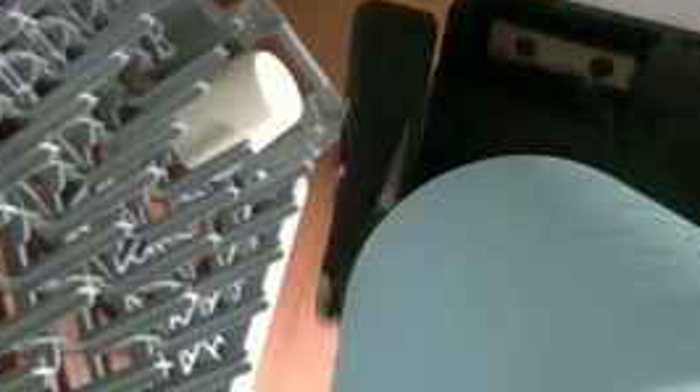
The width across the cream cup works out to 0.057 m.
In this image, the depth of the cream cup is roughly 0.600 m.
